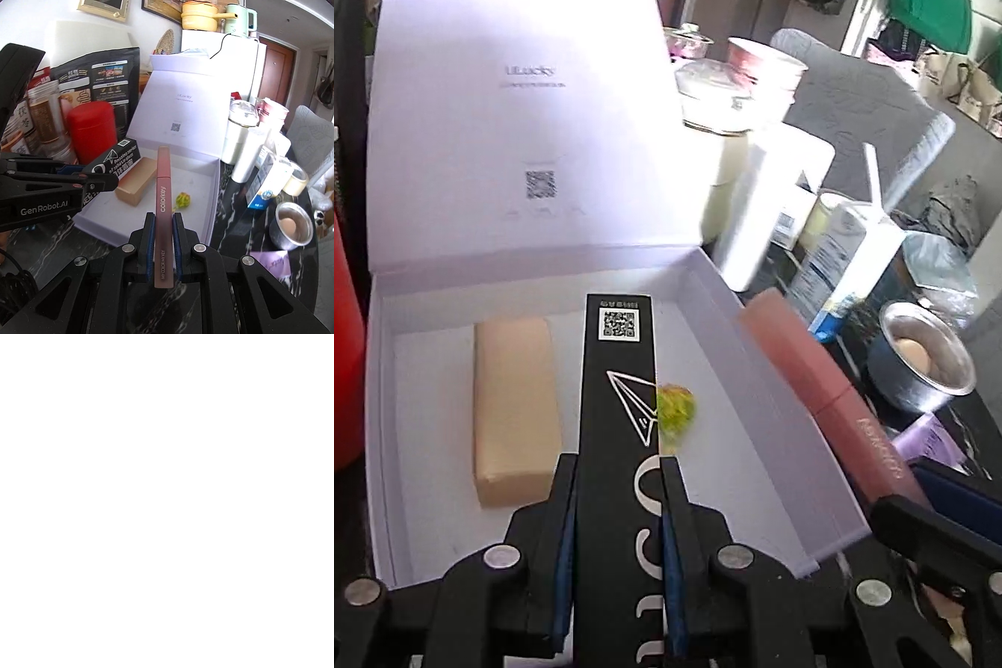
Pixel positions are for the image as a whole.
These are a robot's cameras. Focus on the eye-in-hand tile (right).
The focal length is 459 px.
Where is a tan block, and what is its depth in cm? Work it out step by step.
Pixel: (514, 405)
Edges: (472, 414), (559, 411)
Size in the image = √((559 - 472)² + (414 - 411)²) = 87 px
True size ≈ 4.4 cm
Depth = focal length · true size / size in the image = 459 · 4.4 / 87 = 23.2 cm
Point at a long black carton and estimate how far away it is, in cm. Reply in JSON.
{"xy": [619, 442], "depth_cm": 10.5}
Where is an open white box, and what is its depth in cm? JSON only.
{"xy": [390, 442], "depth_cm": 22.5}
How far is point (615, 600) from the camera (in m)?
0.086
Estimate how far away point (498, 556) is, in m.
0.080
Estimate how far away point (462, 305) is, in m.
0.291
